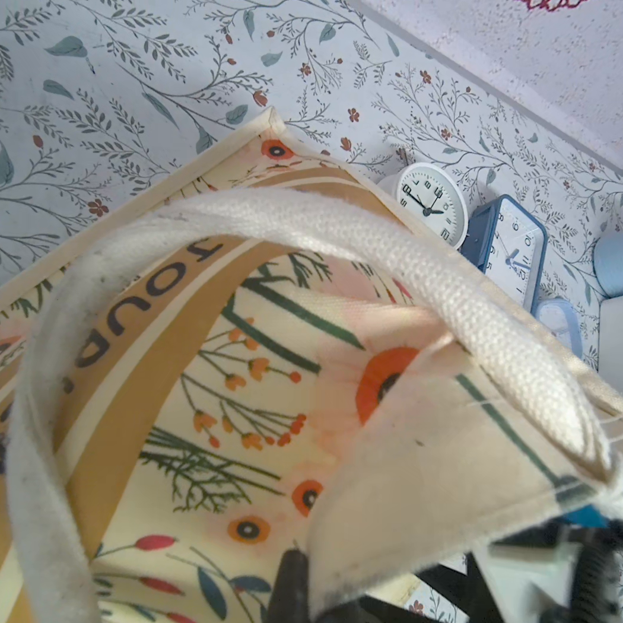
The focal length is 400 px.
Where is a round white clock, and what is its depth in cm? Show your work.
Position in the image: (425, 190)
Opposite edges: (401, 171), (467, 224)
Size in the image = √((467 - 401)² + (224 - 171)²) = 85 px
True size ≈ 9.4 cm
Depth = focal length × true size / size in the image = 400 × 9.4 / 85 = 44.2 cm
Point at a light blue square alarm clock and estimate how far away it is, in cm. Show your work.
Position in the image: (504, 247)
Opposite edges: (473, 213), (541, 274)
Size in the image = √((541 - 473)² + (274 - 213)²) = 91 px
True size ≈ 11.1 cm
Depth = focal length × true size / size in the image = 400 × 11.1 / 91 = 48.8 cm
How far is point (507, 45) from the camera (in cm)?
55.6
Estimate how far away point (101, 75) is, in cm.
34.1
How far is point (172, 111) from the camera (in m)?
0.364
